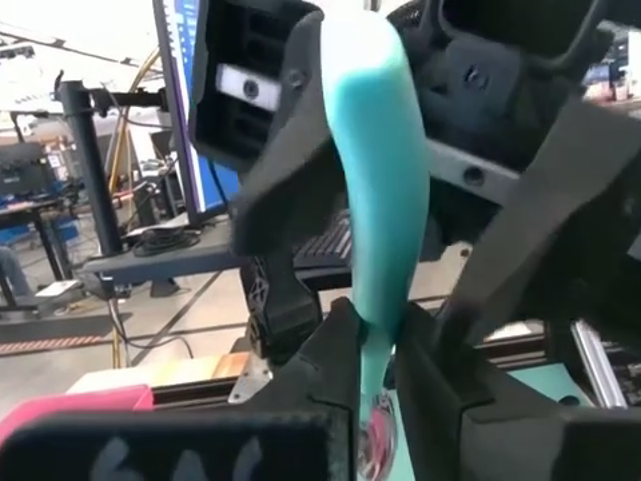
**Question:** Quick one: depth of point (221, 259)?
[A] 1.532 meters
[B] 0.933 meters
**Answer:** B

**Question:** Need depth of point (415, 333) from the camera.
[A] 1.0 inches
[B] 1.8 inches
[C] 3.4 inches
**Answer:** C

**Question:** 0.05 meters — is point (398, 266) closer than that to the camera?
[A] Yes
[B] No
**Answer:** B

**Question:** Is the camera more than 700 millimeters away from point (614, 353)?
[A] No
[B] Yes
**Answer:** A

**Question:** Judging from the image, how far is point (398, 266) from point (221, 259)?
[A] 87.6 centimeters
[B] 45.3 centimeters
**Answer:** A

